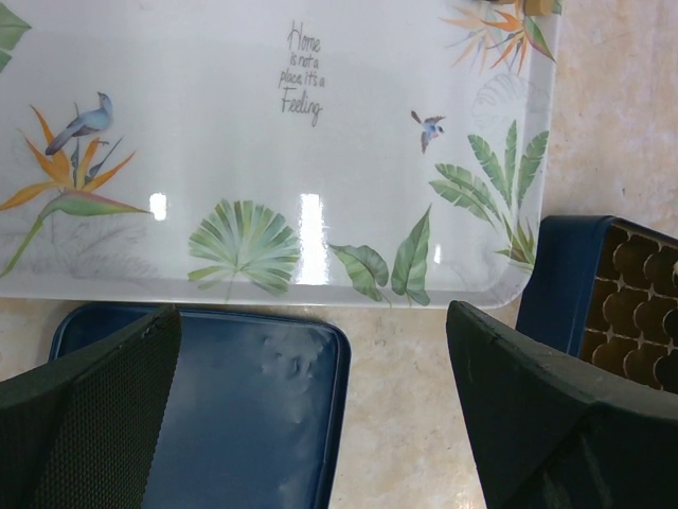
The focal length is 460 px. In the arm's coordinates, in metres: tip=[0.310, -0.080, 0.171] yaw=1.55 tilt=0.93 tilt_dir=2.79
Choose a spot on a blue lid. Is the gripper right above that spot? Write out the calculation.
Blue lid: at (245, 455)
Spot straight below the gripper: (220, 283)
Gap right in the image ≈ 0.018 m
Gap up in the image ≈ -0.118 m
Image right, in the arm's axes = (cos(yaw), sin(yaw)) = (cos(1.55), sin(1.55)) = (0.021, 1.000)
Image up, in the arm's axes = (-sin(yaw), cos(yaw)) = (-1.000, 0.021)
Move = gap right * image right + gap up * image up = 0.018 * (0.021, 1.000) + (-0.118) * (-1.000, 0.021) = (0.118, 0.016) m
Target = tip + move = (0.310, -0.080) + (0.118, 0.016) = (0.428, -0.064) m
Distance to move = sqrt(0.118^2 + 0.016^2) = 0.119 m
Lined up (within 0.02 m)? 0.119 >= 0.02, so no
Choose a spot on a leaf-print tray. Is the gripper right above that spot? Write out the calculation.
Leaf-print tray: at (198, 151)
Spot straight below the gripper: (220, 283)
Gap right in the image ≈ -0.015 m
Gap up in the image ≈ 0.080 m
Image right, in the arm's axes = (cos(yaw), sin(yaw)) = (cos(1.55), sin(1.55)) = (0.021, 1.000)
Image up, in the arm's axes = (-sin(yaw), cos(yaw)) = (-1.000, 0.021)
Move = gap right * image right + gap up * image up = -0.015 * (0.021, 1.000) + 0.080 * (-1.000, 0.021) = (-0.080, -0.013) m
Target = tip + move = (0.310, -0.080) + (-0.080, -0.013) = (0.230, -0.093) m
Distance to move = sqrt((-0.080)^2 + (-0.013)^2) = 0.081 m
Lined up (within 0.02 m)? 0.081 >= 0.02, so no
